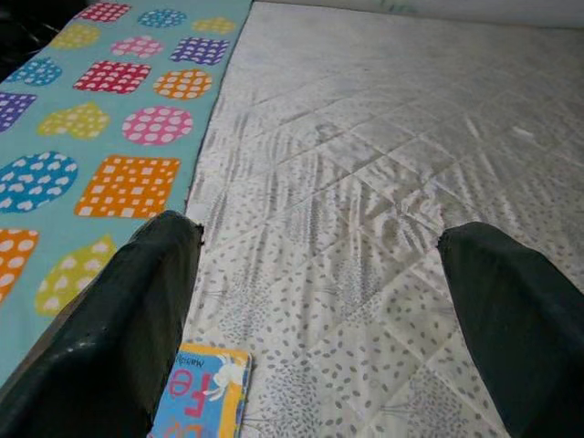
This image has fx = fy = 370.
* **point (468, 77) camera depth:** 92.2 cm
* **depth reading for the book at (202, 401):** 37.2 cm
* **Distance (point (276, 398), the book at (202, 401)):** 7.4 cm
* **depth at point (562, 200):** 62.7 cm
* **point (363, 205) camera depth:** 58.2 cm
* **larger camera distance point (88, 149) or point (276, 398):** point (88, 149)
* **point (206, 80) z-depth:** 81.0 cm
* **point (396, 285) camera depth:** 48.7 cm
